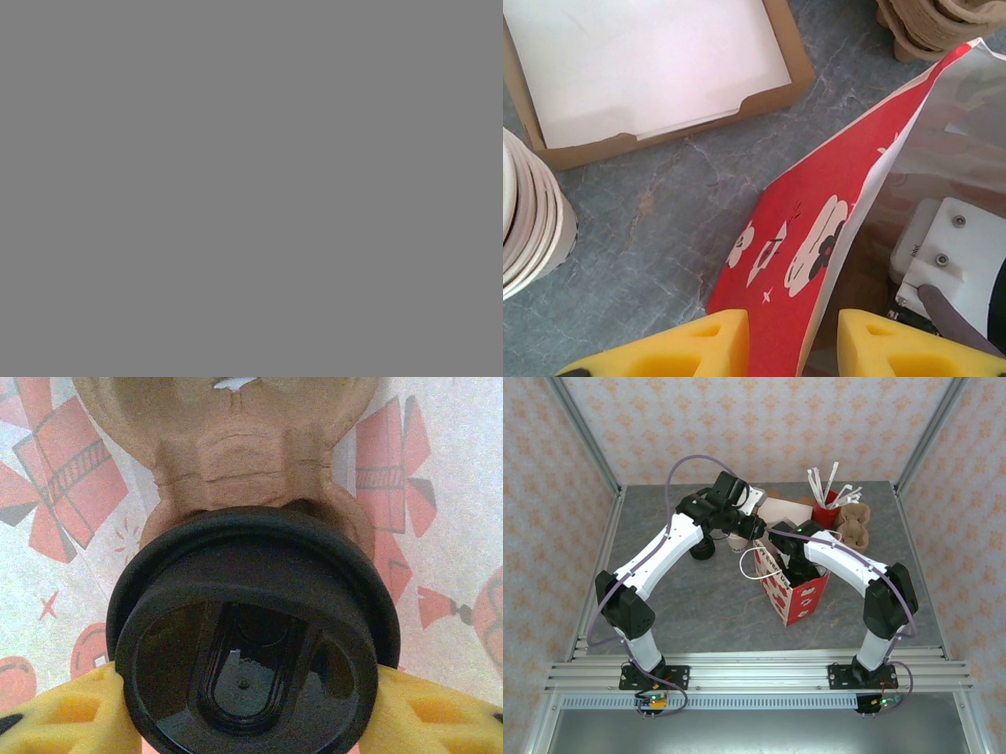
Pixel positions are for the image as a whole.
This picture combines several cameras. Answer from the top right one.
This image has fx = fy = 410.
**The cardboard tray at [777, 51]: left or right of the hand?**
Left, no doubt.

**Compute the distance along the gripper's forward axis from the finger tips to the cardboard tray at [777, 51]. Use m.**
0.303 metres more.

